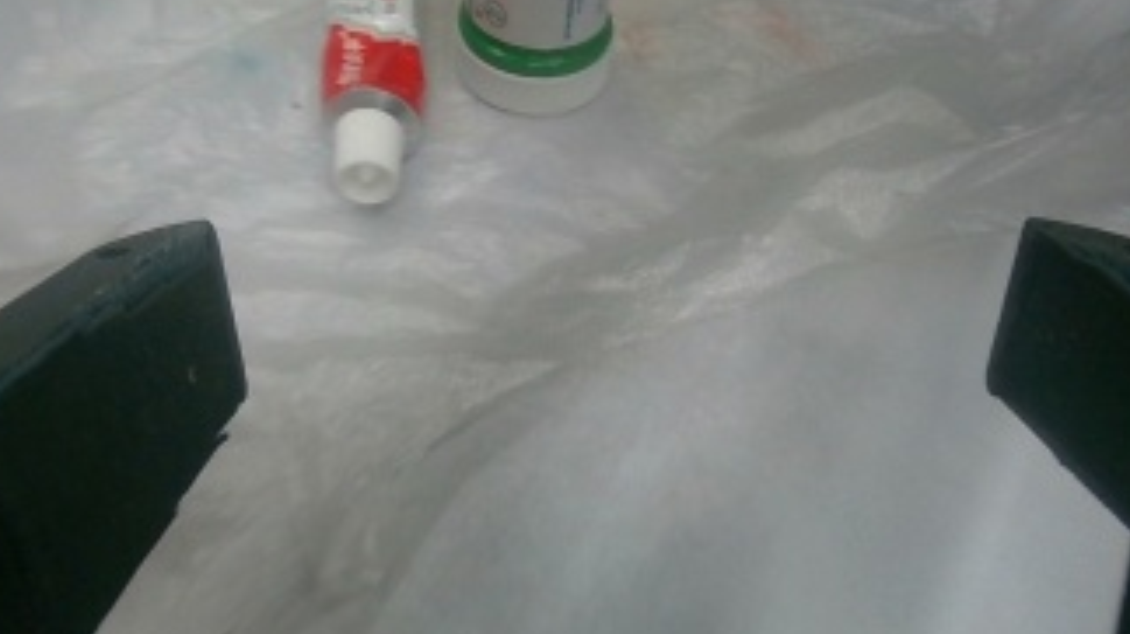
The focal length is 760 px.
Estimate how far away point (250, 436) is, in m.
0.140
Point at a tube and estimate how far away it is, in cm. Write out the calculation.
Pixel: (372, 82)
Edge pixels: (327, 42), (418, 46)
Span in the image = sqrt((418 - 327)^2 + (46 - 42)^2) = 91 px
Actual span: about 2.1 cm
Distance from the camera = focal length * actual span / span in the image = 760 * 2.1 / 91 = 17.5 cm
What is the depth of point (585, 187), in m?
0.182
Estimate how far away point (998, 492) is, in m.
0.148
